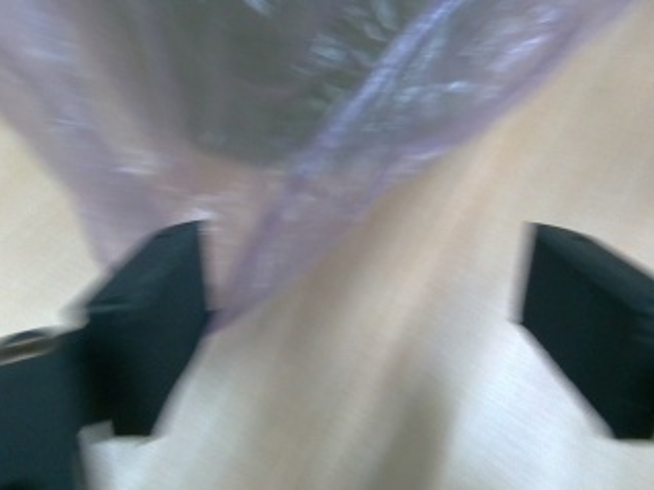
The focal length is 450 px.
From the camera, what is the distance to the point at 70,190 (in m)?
0.187

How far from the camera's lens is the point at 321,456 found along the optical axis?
13.1cm

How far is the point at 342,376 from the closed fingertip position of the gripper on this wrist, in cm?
4.6

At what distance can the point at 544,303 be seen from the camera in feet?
0.280

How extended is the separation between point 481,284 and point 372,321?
4.2 centimetres

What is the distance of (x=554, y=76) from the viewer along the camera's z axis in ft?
0.704

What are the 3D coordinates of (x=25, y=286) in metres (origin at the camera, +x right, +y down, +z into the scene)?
(-0.106, 0.015, 0.156)

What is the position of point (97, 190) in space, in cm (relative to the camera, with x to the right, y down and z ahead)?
(-9.7, -2.3, 18.7)

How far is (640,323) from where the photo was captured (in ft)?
0.201

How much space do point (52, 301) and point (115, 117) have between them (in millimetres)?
99

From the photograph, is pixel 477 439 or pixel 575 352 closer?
pixel 575 352

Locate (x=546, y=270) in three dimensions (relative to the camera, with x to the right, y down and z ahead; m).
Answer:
(0.041, 0.005, 0.083)

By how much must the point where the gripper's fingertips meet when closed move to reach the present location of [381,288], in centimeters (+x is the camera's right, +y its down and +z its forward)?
(0.9, 0.8, 4.5)

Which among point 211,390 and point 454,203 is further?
point 454,203

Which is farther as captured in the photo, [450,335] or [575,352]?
[450,335]

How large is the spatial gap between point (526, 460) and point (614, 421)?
7.5cm

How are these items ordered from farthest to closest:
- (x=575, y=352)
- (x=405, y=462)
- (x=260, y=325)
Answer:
(x=260, y=325) → (x=405, y=462) → (x=575, y=352)

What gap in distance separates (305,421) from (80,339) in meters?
0.088

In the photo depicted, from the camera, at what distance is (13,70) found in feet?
0.713

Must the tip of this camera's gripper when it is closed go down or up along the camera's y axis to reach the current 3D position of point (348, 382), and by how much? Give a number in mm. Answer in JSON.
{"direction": "down", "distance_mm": 37}

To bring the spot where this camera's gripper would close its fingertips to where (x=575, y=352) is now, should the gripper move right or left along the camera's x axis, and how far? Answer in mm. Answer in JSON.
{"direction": "right", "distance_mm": 33}

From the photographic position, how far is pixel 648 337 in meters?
0.060

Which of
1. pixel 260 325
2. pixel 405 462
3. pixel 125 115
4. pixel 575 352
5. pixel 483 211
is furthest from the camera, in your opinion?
pixel 125 115

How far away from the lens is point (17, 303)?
15.3 cm

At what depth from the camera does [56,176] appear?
19.1 centimetres

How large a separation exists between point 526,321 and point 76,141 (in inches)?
7.89

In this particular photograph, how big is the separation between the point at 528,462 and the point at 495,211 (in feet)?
0.294
